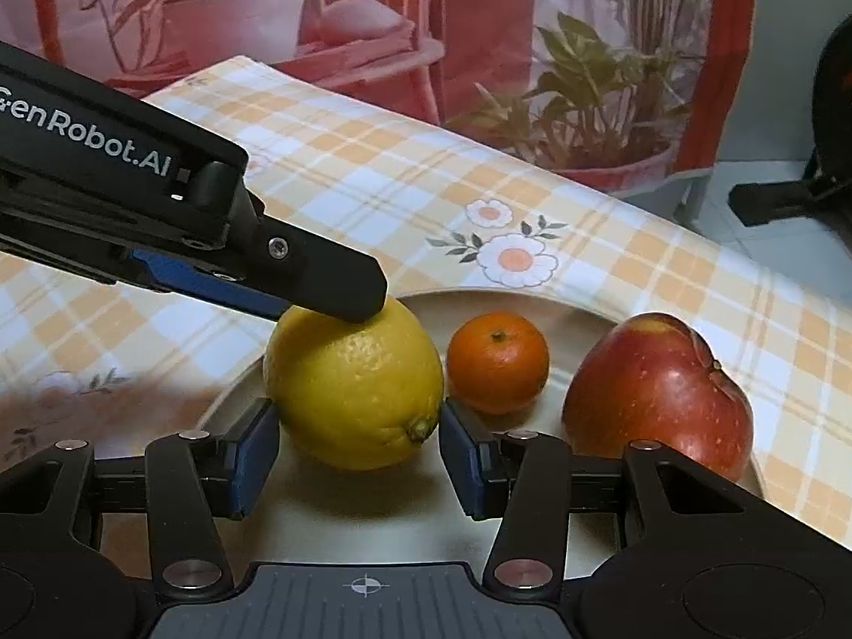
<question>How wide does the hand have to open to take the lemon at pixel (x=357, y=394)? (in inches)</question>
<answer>That'd be about 1.8 inches.</answer>
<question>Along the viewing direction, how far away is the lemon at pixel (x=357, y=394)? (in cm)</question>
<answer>Depth: 13.4 centimeters.</answer>
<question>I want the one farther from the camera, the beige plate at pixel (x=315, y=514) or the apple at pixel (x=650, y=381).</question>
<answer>The beige plate is further.</answer>
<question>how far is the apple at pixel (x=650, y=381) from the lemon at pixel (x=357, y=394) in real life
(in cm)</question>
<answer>Looks like 8.4 centimeters.</answer>
